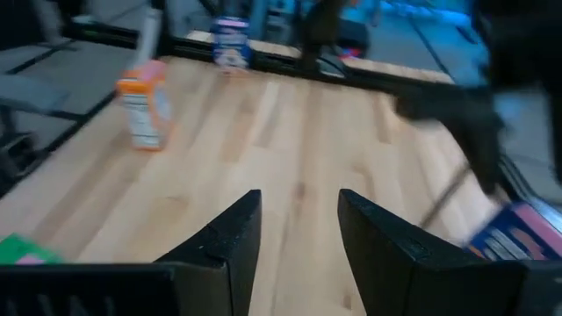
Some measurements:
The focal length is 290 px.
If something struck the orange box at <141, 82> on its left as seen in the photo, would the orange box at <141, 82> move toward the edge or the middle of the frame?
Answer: The middle
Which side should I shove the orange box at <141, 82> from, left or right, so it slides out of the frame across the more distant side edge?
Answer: Left
